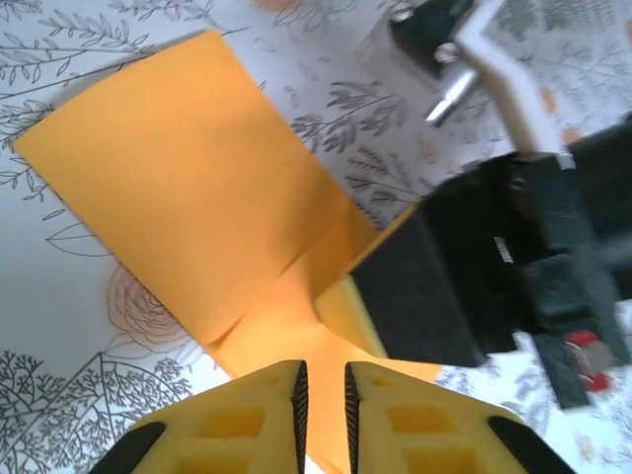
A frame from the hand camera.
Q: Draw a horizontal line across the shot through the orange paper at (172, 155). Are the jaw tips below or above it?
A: below
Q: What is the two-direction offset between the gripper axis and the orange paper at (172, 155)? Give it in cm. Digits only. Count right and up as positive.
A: [-6.4, 3.2]
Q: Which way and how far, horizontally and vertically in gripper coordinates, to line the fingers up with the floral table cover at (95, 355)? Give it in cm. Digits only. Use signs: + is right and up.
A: [-8.4, -2.8]
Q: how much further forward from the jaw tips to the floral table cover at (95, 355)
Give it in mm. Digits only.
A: 37
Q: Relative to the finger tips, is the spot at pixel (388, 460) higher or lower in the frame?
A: lower
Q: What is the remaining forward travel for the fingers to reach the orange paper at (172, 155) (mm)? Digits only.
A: 91
